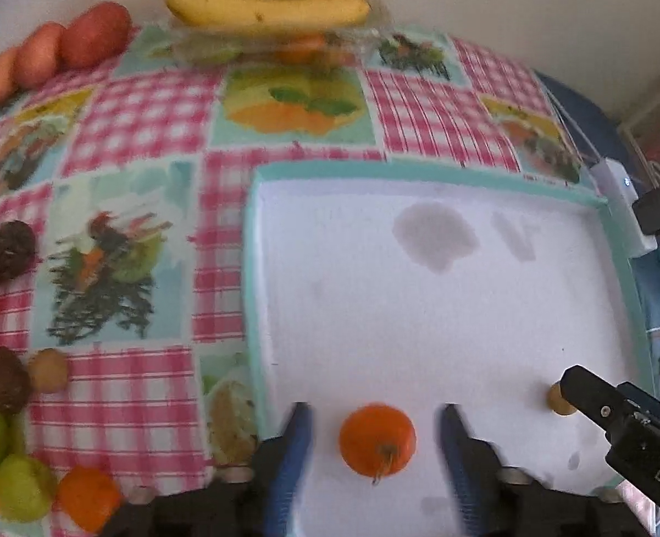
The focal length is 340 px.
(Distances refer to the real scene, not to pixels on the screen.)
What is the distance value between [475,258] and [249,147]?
166mm

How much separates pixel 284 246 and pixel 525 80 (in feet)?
1.281

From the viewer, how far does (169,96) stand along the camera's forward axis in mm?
226

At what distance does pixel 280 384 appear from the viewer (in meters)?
0.161

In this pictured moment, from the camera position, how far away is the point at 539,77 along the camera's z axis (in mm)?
361

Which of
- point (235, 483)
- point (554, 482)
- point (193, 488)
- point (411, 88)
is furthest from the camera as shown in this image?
point (411, 88)

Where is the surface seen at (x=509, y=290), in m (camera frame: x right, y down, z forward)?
(0.119, 0.012, 0.203)

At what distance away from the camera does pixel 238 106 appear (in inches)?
8.90

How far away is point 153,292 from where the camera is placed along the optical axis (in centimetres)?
17.2

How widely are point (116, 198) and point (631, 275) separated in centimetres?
39.5

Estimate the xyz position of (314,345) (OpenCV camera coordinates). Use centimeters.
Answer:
(-0.8, 4.0, 17.1)

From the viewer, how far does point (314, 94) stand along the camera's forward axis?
24.3 centimetres

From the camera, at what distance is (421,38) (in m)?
0.323

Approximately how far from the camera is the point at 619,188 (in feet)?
0.855

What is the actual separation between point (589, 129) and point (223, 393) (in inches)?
20.82

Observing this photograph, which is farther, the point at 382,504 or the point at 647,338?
the point at 647,338

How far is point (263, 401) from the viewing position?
0.134m

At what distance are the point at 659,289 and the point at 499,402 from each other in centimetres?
29.9

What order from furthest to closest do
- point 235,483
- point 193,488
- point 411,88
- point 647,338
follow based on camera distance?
1. point 411,88
2. point 647,338
3. point 193,488
4. point 235,483

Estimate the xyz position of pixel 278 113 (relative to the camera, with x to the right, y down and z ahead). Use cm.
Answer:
(-4.0, -11.4, 22.8)

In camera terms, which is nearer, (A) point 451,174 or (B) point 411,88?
(A) point 451,174

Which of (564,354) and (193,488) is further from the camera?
(564,354)

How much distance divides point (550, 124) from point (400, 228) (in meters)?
0.282
